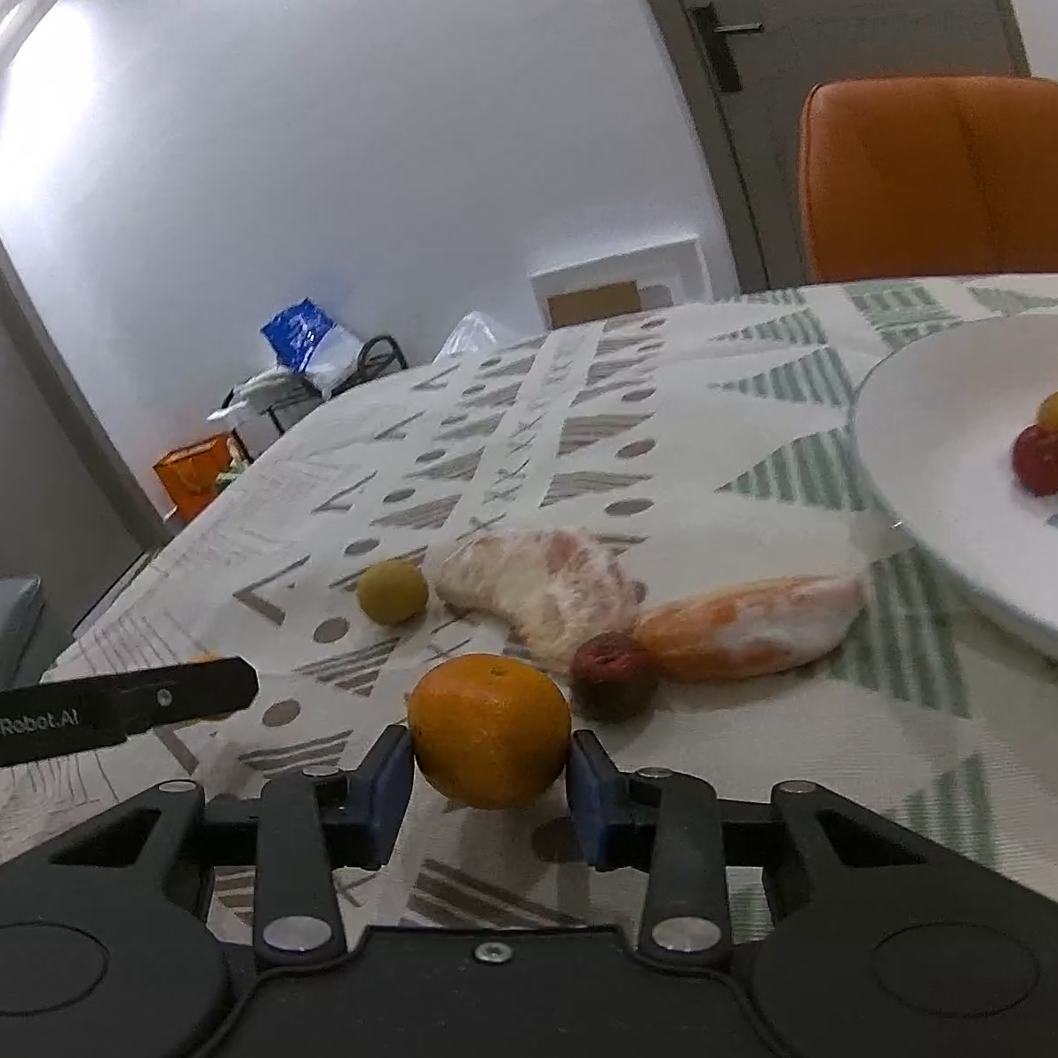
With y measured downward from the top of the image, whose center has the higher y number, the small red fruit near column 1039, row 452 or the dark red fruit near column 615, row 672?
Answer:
the dark red fruit
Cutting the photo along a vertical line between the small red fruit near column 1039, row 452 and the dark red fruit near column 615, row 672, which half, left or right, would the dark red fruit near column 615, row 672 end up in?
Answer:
left
